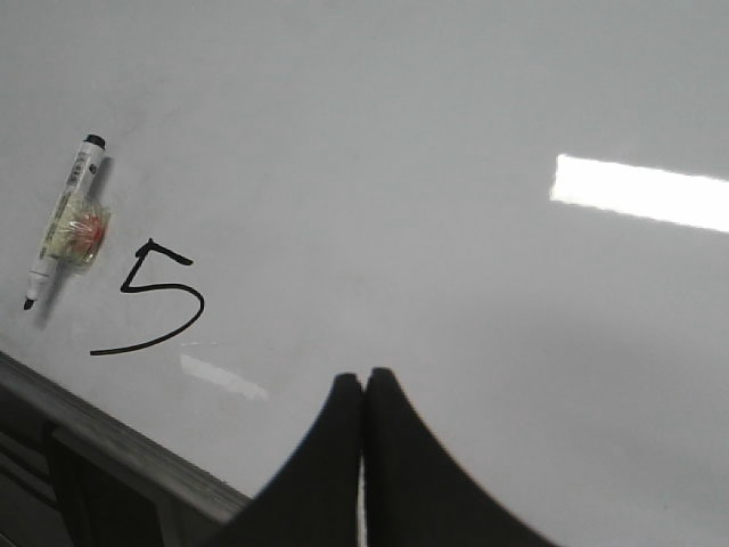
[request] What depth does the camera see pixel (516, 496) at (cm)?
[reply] 26.6 cm.
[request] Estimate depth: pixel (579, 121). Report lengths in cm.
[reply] 30.2 cm.
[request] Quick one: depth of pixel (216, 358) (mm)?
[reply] 345 mm.
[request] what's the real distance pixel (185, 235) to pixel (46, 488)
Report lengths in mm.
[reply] 353 mm.
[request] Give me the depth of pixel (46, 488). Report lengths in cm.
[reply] 55.2 cm.
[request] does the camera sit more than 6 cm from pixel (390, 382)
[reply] Yes.
